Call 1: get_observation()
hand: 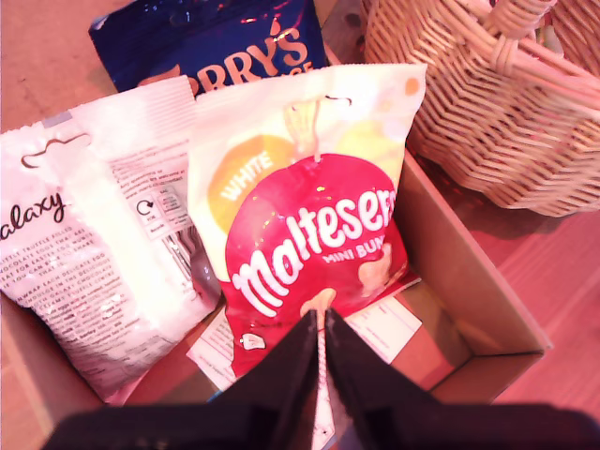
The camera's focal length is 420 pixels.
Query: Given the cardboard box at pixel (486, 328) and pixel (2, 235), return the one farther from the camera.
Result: The cardboard box at pixel (486, 328) is the more distant one.
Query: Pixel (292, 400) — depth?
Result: Maybe 8.5 cm.
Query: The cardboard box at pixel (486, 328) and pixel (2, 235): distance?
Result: The distance is about 23.7 cm.
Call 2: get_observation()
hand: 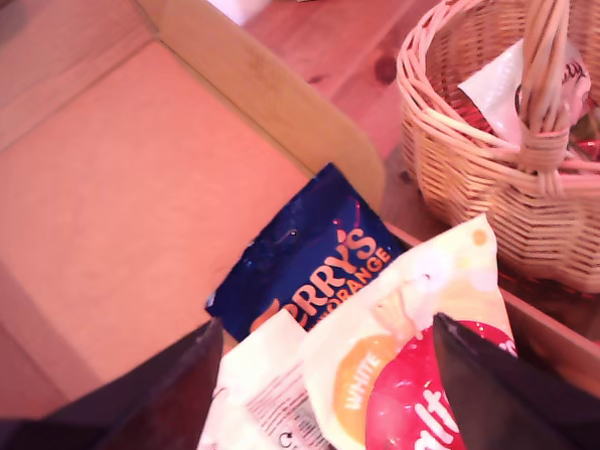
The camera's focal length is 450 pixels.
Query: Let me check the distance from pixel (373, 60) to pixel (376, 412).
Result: Around 37.6 cm, point to point.
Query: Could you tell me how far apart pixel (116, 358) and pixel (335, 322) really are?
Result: Around 13.8 cm, point to point.
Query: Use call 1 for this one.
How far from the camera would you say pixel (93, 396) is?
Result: Depth: 20.9 cm.
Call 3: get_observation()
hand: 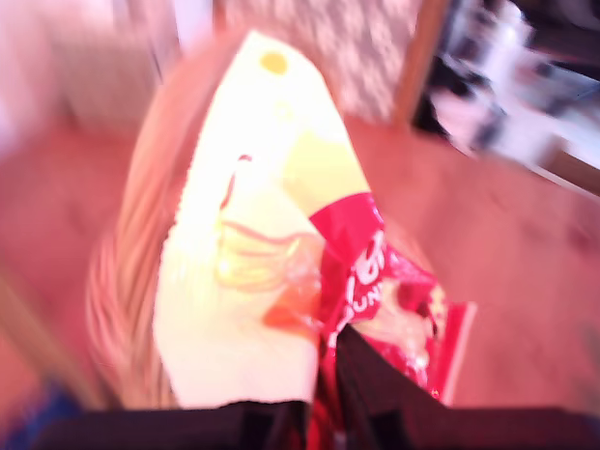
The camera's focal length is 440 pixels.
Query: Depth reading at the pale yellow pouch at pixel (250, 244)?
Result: Its depth is about 12.3 cm.
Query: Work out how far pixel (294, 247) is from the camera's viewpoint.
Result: About 12.5 cm.
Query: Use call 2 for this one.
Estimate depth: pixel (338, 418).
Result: Looks like 20.3 cm.
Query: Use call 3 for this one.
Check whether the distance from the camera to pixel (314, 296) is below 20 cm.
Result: yes
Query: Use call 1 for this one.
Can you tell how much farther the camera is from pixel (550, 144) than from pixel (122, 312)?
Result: About 2.9 cm.
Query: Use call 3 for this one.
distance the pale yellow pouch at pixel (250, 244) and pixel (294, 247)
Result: About 1.3 cm, straight-line.
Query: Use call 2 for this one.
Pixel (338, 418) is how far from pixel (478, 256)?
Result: They're about 10.5 cm apart.
